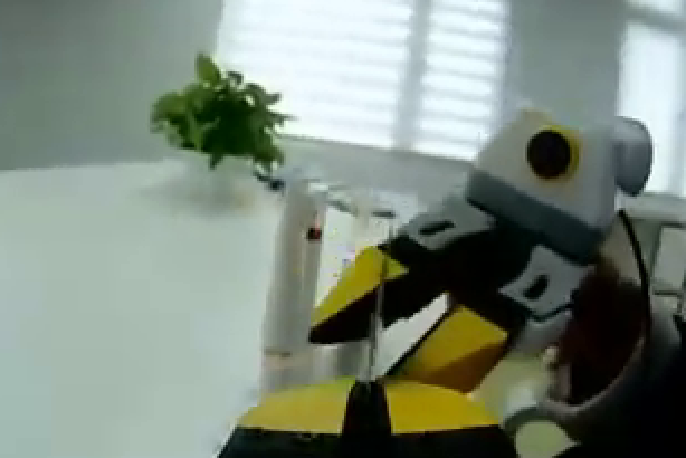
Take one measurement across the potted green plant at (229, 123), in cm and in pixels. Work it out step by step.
Actual span ~ 32.5 cm
Endpoints: (185, 86), (277, 164)
Span in the image = sqrt((277 - 185)**2 + (164 - 86)**2) = 121 px
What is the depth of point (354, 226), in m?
1.126
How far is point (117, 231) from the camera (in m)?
0.743
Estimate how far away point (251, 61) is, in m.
2.640
